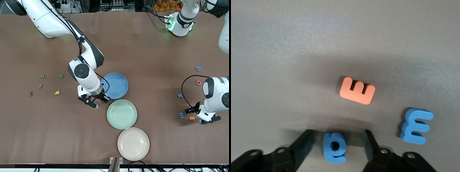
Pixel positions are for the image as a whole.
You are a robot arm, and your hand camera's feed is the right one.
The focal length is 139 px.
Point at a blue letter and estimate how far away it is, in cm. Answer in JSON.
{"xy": [416, 125], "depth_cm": 14.2}
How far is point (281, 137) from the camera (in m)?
0.151
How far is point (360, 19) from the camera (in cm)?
12.8
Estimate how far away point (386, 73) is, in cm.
13.9
